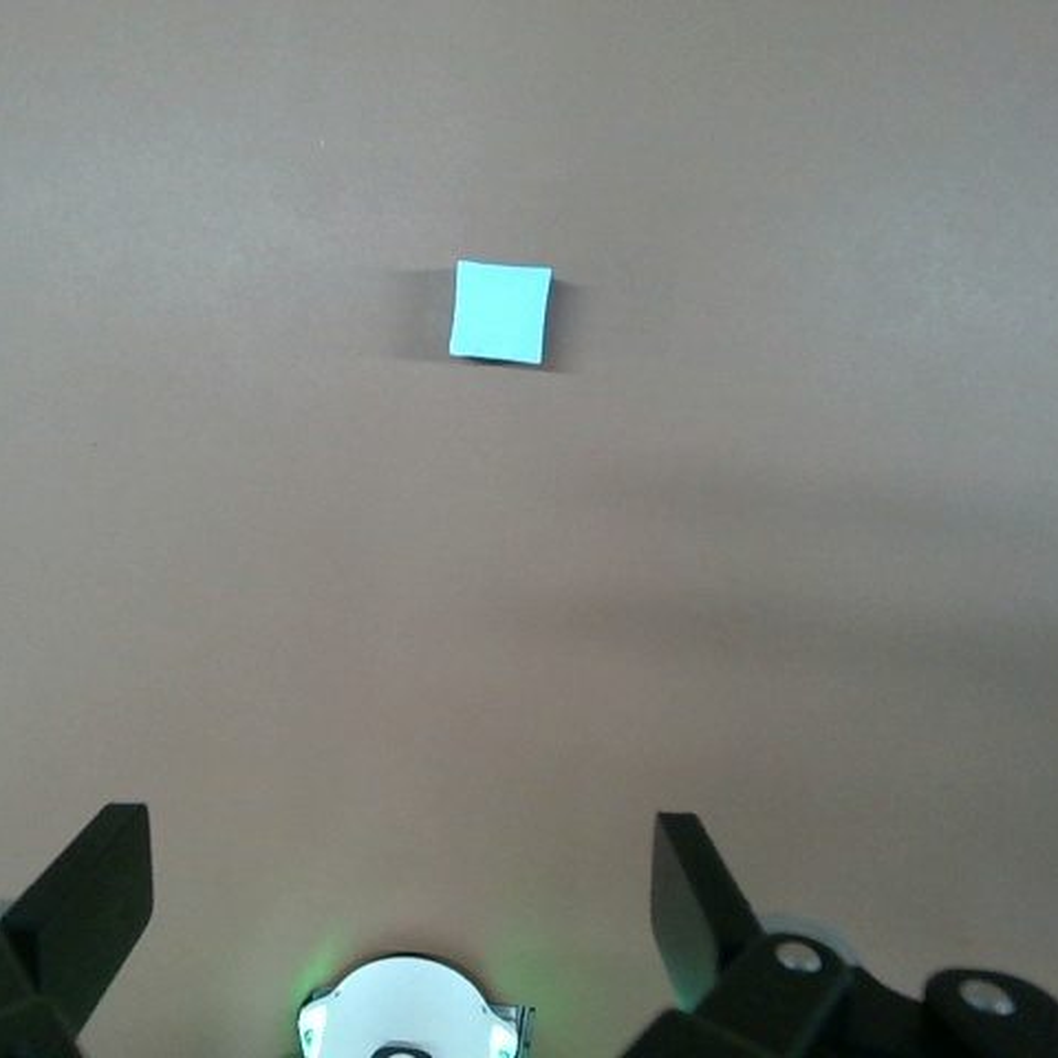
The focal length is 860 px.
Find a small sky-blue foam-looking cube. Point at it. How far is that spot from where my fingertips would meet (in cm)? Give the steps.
Where the fingertips would meet: at (402, 861), depth ≈ 16.4 cm
Small sky-blue foam-looking cube: at (501, 298), depth ≈ 54.5 cm
Forward = object depth − fingertip depth = 54.5 − 16.4 = 38.1 cm
Right of the fingertips ≈ 3.9 cm
Down from the fingertips ≈ -21.5 cm
Straight-line distance = √(forward² + right² + down²) = √(38.1² + 3.9² + (-21.5)²) = 43.9 cm
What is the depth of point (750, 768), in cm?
67.1
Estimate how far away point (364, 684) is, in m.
0.67
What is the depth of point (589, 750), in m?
0.67
